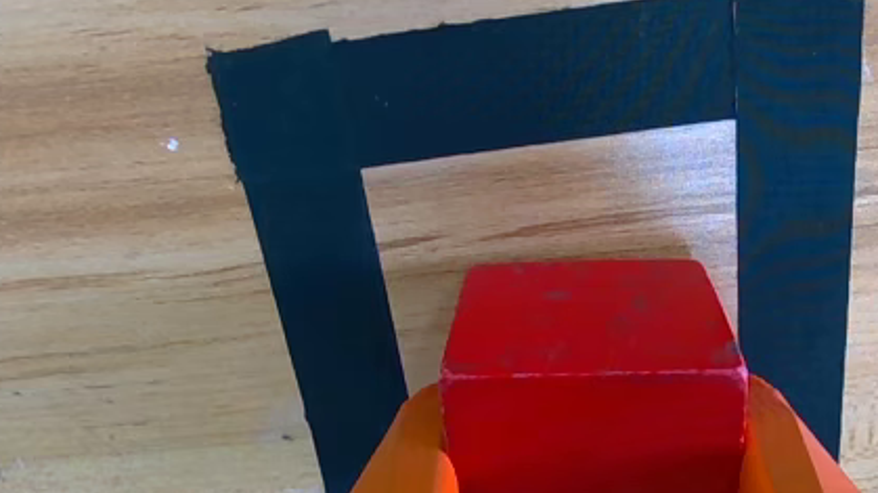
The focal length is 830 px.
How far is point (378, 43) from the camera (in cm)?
12.8
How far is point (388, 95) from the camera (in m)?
0.132
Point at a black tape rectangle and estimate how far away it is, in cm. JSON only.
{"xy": [629, 66], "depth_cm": 13.0}
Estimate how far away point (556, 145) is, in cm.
13.5
